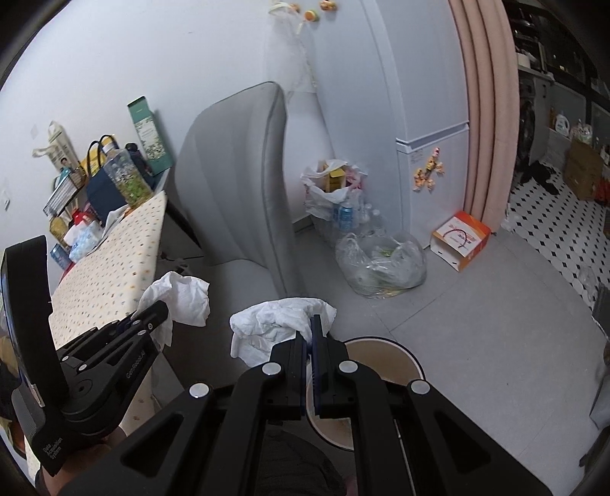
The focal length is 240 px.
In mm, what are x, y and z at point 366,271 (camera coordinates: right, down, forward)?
(244, 40, 898)

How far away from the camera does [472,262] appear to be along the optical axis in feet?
3.006

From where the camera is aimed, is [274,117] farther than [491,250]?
No

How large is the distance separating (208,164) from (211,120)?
0.120 meters

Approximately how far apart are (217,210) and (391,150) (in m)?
0.621

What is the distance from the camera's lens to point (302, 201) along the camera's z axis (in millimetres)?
1301

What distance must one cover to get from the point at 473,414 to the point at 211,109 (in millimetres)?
1262

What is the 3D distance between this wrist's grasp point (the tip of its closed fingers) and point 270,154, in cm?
27.6

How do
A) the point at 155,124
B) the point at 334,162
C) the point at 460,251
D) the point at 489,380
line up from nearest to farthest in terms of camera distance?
the point at 489,380, the point at 155,124, the point at 460,251, the point at 334,162

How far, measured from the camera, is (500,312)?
71.6 cm

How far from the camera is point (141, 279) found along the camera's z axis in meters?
0.313

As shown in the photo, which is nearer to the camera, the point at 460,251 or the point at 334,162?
the point at 460,251

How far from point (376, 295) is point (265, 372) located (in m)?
0.953

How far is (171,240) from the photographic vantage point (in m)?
1.101

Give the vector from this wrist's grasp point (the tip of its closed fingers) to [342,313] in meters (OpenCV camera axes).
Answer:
(0.158, 0.186, 0.847)

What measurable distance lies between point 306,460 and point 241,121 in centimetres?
62.0

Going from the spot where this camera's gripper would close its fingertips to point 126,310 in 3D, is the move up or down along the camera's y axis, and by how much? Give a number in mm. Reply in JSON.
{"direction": "down", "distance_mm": 32}

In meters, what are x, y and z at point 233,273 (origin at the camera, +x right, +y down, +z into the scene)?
(-0.216, 0.036, 0.684)

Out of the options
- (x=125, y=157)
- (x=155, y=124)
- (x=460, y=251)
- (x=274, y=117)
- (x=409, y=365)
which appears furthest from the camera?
(x=460, y=251)

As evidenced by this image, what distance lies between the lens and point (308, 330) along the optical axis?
4.34 inches

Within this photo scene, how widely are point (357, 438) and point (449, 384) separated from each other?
0.867m

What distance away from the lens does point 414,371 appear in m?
0.403

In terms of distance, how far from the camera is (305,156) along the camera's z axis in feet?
3.703

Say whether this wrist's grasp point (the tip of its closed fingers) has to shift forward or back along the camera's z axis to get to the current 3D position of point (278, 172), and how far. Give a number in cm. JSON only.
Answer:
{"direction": "forward", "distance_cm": 20.2}

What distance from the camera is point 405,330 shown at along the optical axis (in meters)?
0.840

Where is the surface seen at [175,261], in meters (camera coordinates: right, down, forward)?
(-0.692, -0.003, 1.117)
